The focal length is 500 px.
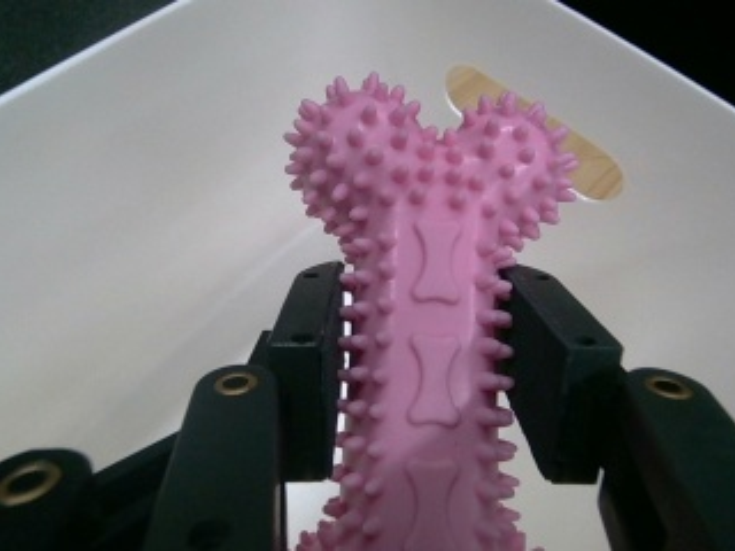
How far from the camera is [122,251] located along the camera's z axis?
0.189m

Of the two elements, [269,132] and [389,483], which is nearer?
[389,483]

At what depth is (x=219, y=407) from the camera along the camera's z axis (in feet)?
0.212

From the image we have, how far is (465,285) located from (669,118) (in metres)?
0.120

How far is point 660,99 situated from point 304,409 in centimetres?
15.2

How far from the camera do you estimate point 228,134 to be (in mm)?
198

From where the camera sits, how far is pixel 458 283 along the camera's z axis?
8.6 cm

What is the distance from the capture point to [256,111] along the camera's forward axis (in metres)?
0.203

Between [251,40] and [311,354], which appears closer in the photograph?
[311,354]

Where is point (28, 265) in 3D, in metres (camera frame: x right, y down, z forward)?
(-0.108, -0.003, 0.160)

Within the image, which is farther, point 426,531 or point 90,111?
point 90,111

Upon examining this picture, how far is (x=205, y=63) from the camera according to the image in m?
0.171

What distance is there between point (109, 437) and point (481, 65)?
223mm

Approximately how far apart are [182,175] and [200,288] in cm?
6.3

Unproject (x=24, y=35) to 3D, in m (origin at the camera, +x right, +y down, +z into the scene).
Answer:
(-0.867, -0.606, 1.258)

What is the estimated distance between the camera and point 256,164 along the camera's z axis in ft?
0.723

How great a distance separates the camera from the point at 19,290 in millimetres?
162

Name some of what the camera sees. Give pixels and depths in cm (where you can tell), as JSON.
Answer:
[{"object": "pink spiked bone toy", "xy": [432, 311], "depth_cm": 8.5}, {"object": "slot handle", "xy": [600, 168]}, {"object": "white tub", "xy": [102, 242], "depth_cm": 17.9}]
